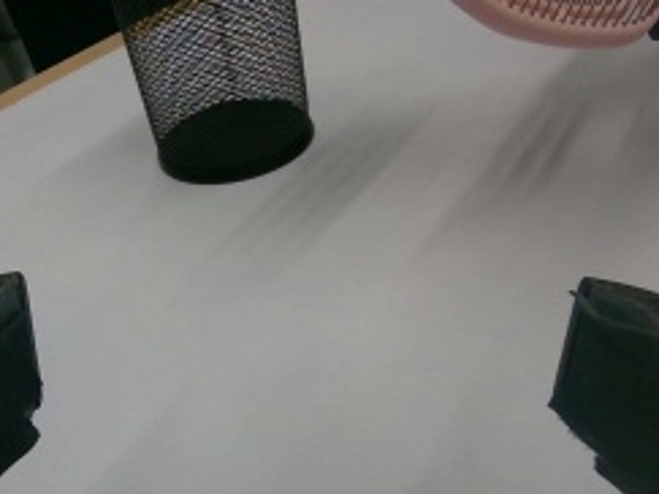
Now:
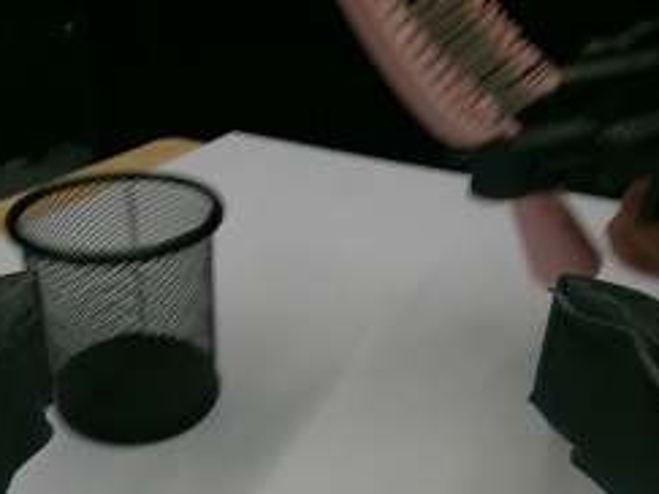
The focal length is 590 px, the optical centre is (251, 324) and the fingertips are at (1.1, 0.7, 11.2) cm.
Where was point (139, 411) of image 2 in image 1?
[234, 150]
